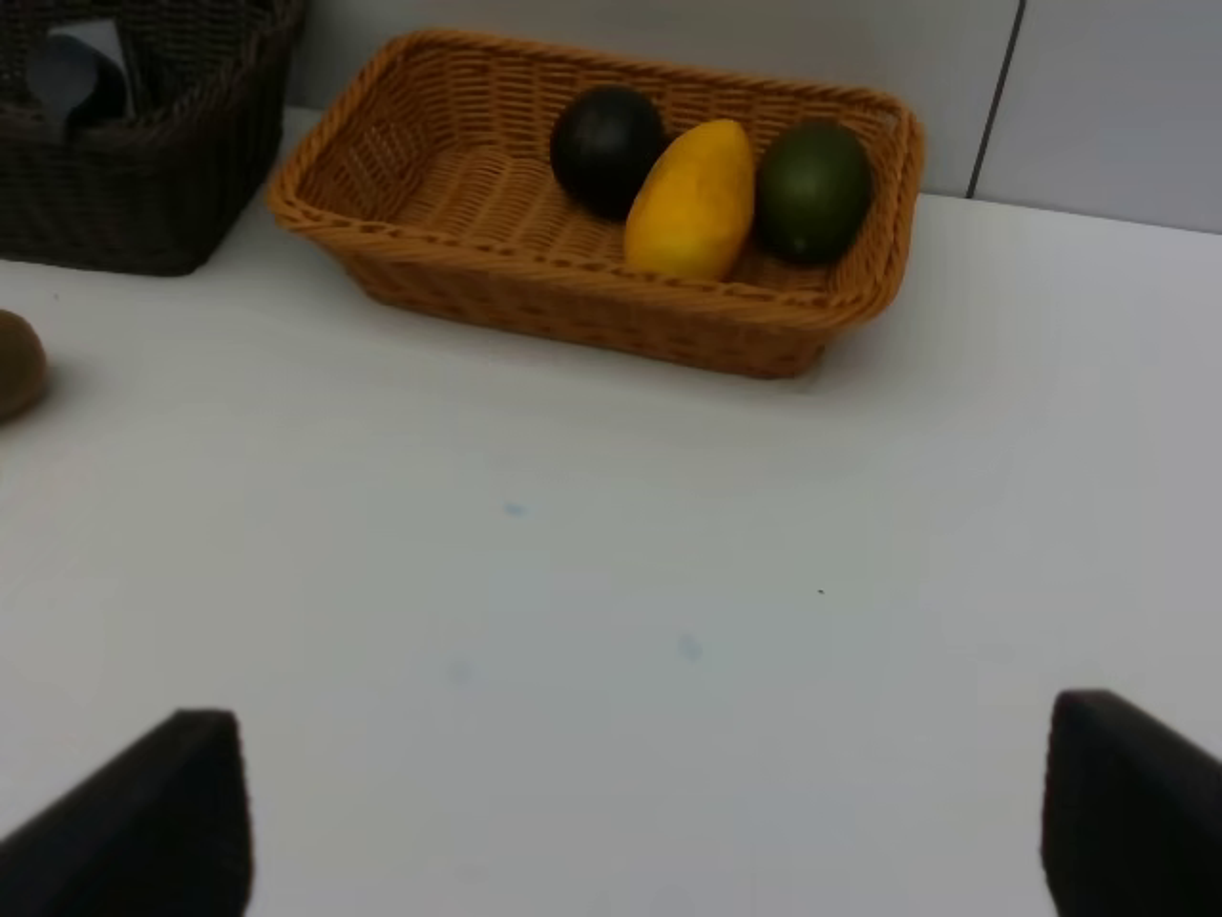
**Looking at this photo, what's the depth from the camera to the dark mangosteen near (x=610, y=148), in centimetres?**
59.9 cm or so.

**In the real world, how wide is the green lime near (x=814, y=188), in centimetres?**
About 5.7 cm, judging by the image.

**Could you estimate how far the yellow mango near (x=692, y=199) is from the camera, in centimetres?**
55.3 cm, roughly.

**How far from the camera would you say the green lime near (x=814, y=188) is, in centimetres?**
Roughly 57.5 cm.

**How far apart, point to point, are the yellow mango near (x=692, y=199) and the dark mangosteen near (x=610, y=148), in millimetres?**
71 mm

